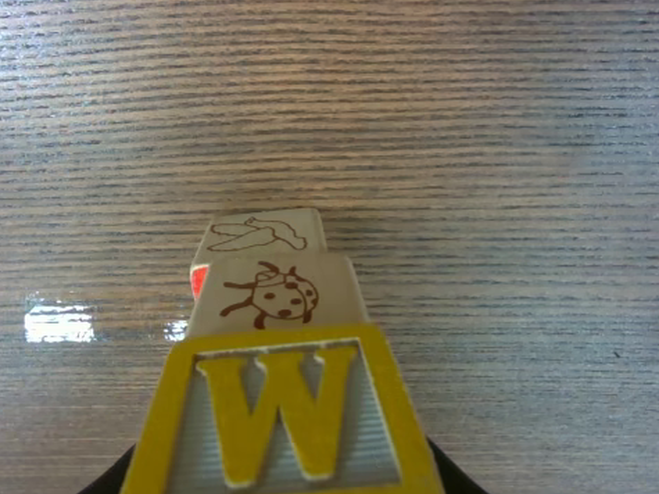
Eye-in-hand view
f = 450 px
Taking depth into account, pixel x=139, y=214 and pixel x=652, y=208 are 14.0 cm apart.
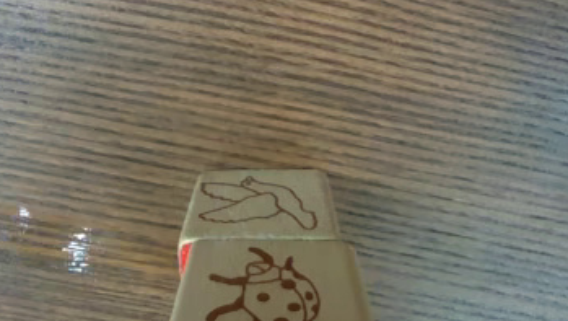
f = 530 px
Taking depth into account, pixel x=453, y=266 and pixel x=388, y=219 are 2.3 cm apart.
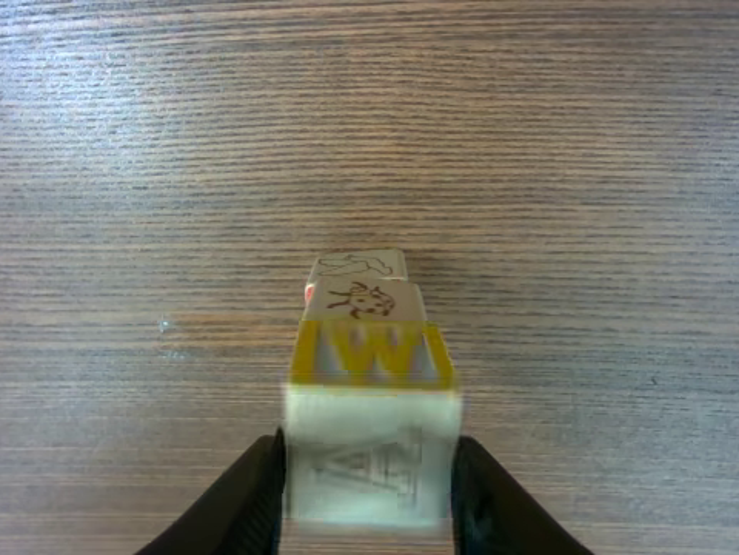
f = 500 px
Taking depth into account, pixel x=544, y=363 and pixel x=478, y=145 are 8.3 cm apart.
